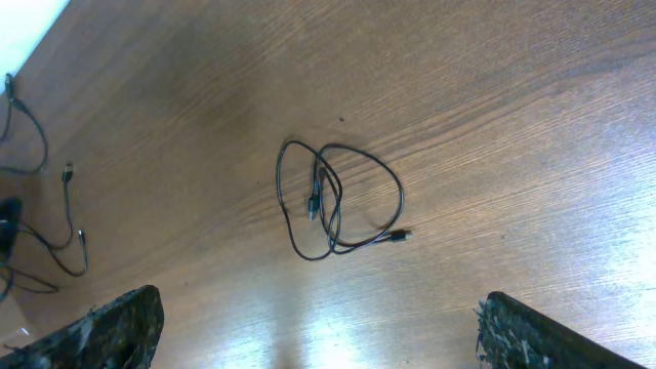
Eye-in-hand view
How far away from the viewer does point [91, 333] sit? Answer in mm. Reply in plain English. Point [91, 333] is at a depth of 67 mm.
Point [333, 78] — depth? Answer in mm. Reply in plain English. From the viewpoint of this photo, point [333, 78] is 360 mm away.
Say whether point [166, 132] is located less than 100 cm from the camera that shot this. yes
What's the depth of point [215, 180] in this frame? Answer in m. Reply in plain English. From where the picture was taken, point [215, 180] is about 0.459 m away.
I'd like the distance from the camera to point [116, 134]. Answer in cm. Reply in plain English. The depth of point [116, 134] is 51.6 cm.
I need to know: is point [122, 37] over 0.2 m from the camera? yes
